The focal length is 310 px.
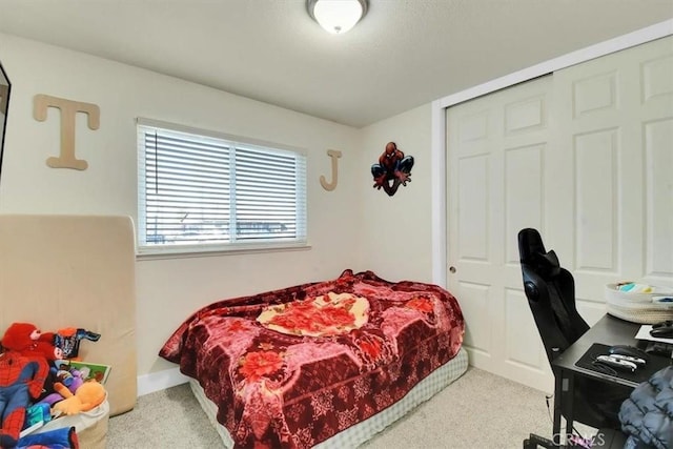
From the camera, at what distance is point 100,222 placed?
2086 millimetres

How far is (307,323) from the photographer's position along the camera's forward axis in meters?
2.23

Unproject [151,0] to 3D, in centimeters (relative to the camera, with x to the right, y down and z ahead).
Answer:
(-97, -117, 163)

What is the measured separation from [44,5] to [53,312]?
1736 mm

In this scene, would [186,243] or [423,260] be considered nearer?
[186,243]

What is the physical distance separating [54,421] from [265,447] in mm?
983

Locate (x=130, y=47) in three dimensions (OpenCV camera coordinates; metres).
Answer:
(-1.36, -1.17, 2.07)

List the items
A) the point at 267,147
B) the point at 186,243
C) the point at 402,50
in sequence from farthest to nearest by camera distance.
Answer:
the point at 267,147
the point at 186,243
the point at 402,50

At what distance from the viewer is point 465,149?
2.85m

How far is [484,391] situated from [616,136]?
1.99 m

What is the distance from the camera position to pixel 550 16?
178 centimetres

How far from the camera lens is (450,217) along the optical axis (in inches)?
117

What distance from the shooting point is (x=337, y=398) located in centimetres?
165

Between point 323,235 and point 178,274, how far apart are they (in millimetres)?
1493

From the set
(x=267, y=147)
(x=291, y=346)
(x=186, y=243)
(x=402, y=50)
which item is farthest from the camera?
(x=267, y=147)

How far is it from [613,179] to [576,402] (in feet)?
5.21

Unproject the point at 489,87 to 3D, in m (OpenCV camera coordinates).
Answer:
(1.28, -1.14, 2.61)

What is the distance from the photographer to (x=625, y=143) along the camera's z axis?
1.99m

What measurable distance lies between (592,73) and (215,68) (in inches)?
105

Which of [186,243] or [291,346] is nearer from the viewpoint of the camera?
[291,346]

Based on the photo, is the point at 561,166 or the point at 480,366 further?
the point at 480,366

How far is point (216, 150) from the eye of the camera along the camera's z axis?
2.70 meters

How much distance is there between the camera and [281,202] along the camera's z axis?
3.13 m
